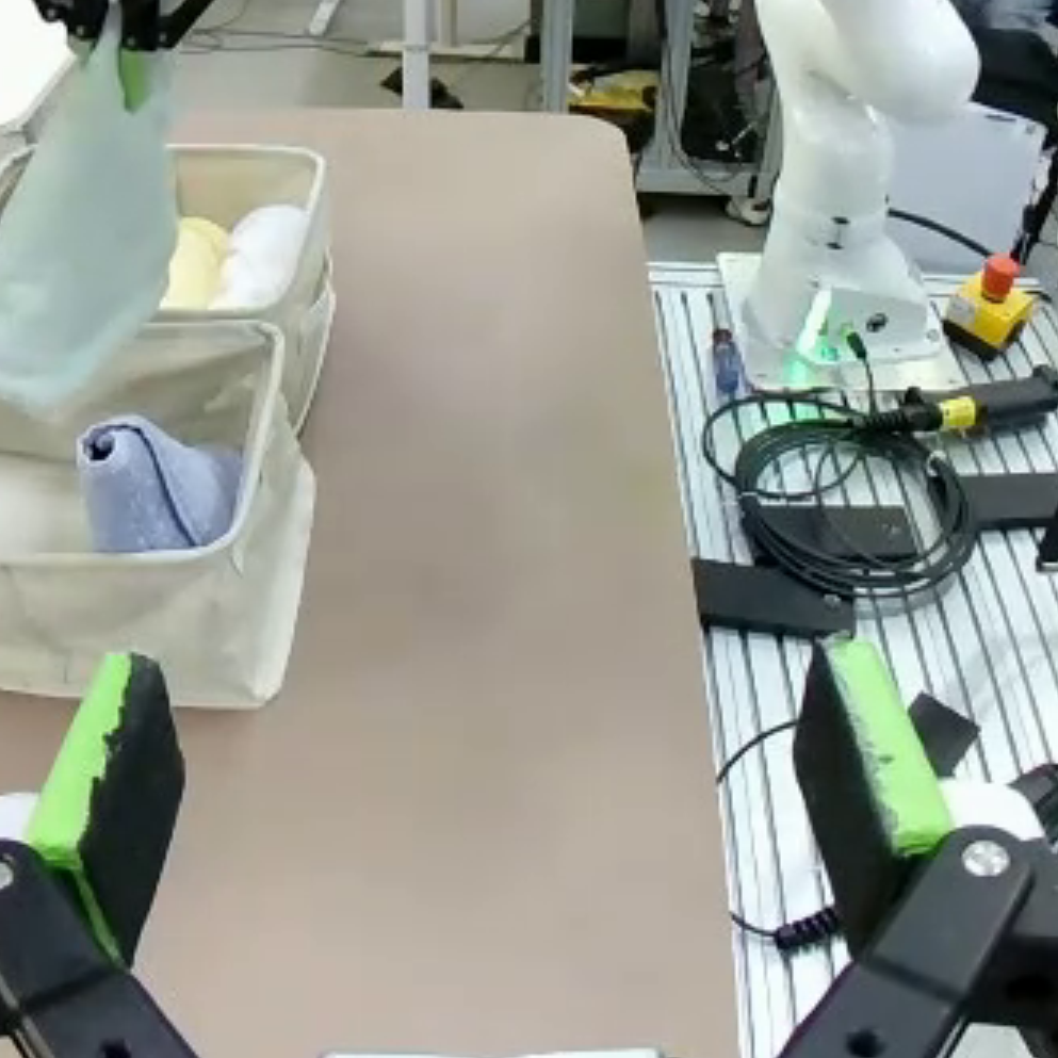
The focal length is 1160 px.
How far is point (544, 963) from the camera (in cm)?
55.3
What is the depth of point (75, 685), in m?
0.666
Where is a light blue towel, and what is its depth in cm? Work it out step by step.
Location: (161, 493)
Edge pixels: (159, 429), (159, 551)
Apparent size = 551 - 429 = 122 px
True size ≈ 6.5 cm
Distance = focal length × true size / apparent size = 1160 × 6.5 / 122 = 61.8 cm
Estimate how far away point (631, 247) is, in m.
1.068
